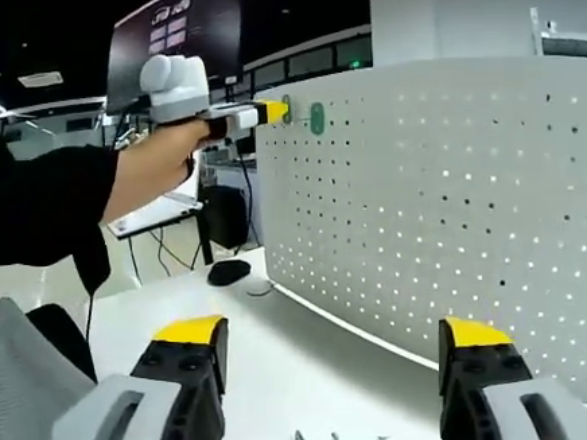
**Question:** Say the depth of the surface at (199, 51). Tell me briefly.
**Answer:** Roughly 59.0 cm.

**Question:** How far away does the surface at (527, 174) sit from the point where this was shot? Tell me briefly.
**Answer:** 18.5 cm or so.

**Question:** Can you tell how far the surface at (521, 285) is from the camera? Answer in a sentence.
**Answer:** That's 20.7 cm.

**Question:** What's the length of the vector from the surface at (189, 201) to the surface at (299, 312)? Tell me briefly.
**Answer:** Around 46.9 cm.

**Question:** Find which of the surface at (189, 201) and the surface at (299, 312) lies farther from the camera. Answer in a sentence.
**Answer:** The farther one is the surface at (189, 201).

**Question:** What depth would a depth sensor at the camera report for the surface at (509, 323)? Tell me briefly.
**Answer:** About 22.2 cm.

**Question:** What's the camera's distance to the surface at (286, 16)? Tell me briefly.
**Answer:** Close to 305.6 cm.

